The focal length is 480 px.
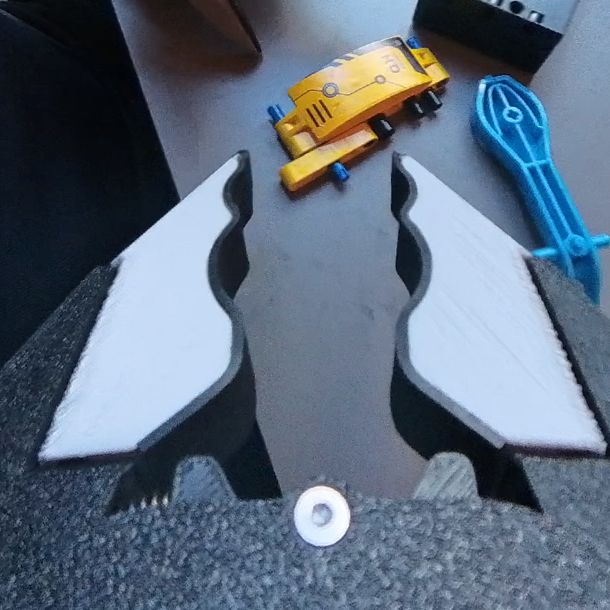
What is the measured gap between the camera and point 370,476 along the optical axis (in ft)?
0.534

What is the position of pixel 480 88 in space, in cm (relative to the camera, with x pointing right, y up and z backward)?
(6.9, 8.4, -17.1)

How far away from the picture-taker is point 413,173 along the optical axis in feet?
0.387

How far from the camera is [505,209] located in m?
0.173

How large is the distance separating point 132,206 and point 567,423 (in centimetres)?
20.7

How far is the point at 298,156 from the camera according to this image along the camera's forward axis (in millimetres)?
170

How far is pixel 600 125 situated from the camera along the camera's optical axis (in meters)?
0.177

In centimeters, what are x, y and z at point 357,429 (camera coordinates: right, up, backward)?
(1.8, -3.7, -16.4)

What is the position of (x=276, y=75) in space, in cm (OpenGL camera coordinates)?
(-1.1, 9.4, -18.1)

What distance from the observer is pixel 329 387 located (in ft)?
0.546

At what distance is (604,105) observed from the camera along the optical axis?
0.178 m

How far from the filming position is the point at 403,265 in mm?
110

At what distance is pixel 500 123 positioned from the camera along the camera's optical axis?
0.561 feet

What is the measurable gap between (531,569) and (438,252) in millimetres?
56
